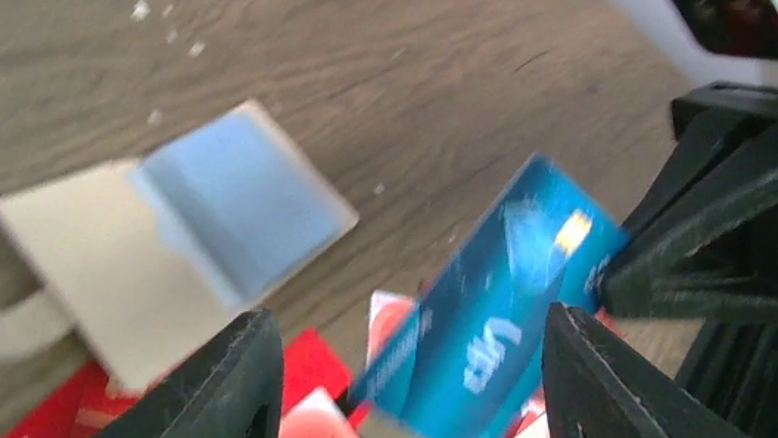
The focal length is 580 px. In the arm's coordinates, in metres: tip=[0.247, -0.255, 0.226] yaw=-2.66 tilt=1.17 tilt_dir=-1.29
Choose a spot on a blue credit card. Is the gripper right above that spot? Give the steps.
Blue credit card: at (457, 370)
Spot straight below the gripper: below the image
Gap right in the image ≈ 0.044 m
Gap up in the image ≈ 0.019 m
Image right, in the arm's axes = (cos(yaw), sin(yaw)) = (cos(-2.66), sin(-2.66)) = (-0.886, -0.463)
Image up, in the arm's axes = (-sin(yaw), cos(yaw)) = (0.463, -0.886)
Move = gap right × image right + gap up × image up = 0.044 × (-0.886, -0.463) + 0.019 × (0.463, -0.886) = (-0.030, -0.037) m
Goal = tip + move = (0.247, -0.255) + (-0.030, -0.037) = (0.217, -0.292) m
Distance to move = √((-0.030)² + (-0.037)²) = 0.048 m
Lined up (within 0.02 m)? 0.048 ≥ 0.02, so no
